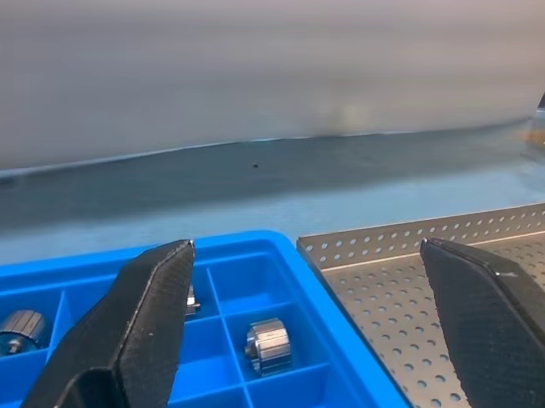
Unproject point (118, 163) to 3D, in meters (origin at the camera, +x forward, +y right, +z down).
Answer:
(0.593, -0.234, -0.061)

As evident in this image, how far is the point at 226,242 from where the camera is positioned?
11.36 inches

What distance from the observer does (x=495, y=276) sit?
75mm

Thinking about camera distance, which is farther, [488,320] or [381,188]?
[381,188]

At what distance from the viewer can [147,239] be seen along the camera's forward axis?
15.84 inches

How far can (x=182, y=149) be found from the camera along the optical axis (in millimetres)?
645

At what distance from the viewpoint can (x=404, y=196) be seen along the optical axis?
0.507 meters

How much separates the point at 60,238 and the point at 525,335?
0.427m

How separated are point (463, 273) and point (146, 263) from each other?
6.8 cm

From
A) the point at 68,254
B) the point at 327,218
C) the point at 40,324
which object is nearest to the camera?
the point at 40,324

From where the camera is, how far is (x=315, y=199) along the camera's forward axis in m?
0.495

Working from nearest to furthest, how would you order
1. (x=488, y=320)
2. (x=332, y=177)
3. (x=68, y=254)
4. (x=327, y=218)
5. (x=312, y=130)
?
(x=488, y=320) < (x=68, y=254) < (x=327, y=218) < (x=332, y=177) < (x=312, y=130)

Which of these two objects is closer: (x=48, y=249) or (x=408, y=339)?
(x=408, y=339)

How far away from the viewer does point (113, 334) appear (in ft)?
0.207

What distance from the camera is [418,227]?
383 mm

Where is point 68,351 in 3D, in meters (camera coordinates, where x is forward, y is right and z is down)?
(0.061, -0.033, 0.024)

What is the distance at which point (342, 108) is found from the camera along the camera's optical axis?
0.716 meters

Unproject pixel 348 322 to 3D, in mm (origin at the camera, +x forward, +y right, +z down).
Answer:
(240, 47, 74)

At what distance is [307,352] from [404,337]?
0.300 feet

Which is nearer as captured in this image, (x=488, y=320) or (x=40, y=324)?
(x=488, y=320)

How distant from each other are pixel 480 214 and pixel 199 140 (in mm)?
424

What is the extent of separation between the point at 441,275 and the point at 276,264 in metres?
0.194
